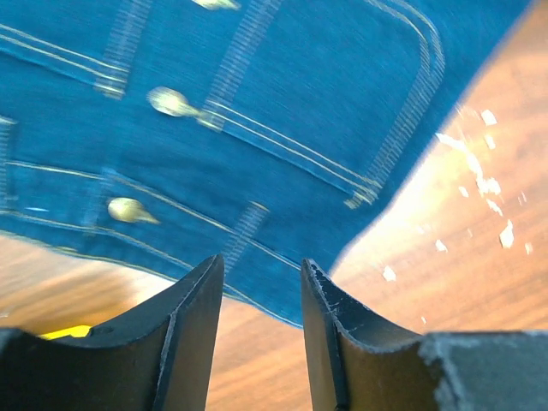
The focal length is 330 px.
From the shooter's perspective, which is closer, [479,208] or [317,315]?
[317,315]

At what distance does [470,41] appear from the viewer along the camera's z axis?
0.777 feet

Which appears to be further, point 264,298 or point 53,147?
point 264,298

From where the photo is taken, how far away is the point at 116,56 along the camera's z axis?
21.2 centimetres

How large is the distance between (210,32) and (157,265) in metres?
0.164

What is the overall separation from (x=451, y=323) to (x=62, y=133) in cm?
33.3

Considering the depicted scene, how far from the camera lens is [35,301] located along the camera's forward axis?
24.2 cm

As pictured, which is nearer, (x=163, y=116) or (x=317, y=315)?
(x=317, y=315)

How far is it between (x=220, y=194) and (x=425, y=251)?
169 mm

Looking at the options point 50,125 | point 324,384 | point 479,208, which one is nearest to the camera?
point 324,384

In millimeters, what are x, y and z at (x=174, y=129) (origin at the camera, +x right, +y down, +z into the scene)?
(-71, -53, 224)

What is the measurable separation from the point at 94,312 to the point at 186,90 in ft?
0.579

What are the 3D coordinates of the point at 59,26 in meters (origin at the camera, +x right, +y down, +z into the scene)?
(-0.137, -0.113, 0.205)

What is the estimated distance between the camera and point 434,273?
0.900 feet

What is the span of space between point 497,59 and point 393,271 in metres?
0.177

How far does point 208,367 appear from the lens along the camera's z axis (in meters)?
0.116

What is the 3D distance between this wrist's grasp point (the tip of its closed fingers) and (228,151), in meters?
0.109

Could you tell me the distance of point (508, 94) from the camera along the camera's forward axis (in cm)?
25.0

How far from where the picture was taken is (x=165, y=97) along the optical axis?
0.220m

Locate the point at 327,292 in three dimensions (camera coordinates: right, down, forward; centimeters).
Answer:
(1.4, 2.5, 10.0)

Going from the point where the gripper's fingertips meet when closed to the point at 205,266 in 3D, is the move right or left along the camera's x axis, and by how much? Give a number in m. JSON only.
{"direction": "left", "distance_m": 0.020}

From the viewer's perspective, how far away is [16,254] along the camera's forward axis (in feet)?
0.769

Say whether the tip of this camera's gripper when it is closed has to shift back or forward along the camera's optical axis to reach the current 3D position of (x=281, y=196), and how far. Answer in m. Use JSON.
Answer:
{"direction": "forward", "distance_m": 0.096}

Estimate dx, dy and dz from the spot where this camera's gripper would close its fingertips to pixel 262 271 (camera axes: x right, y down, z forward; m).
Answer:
(-0.005, 0.024, 0.105)

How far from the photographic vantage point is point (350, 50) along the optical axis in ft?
0.747

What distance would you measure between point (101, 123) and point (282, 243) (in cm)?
14.8

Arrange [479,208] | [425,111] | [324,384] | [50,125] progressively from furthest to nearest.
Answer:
[479,208] > [425,111] > [50,125] > [324,384]
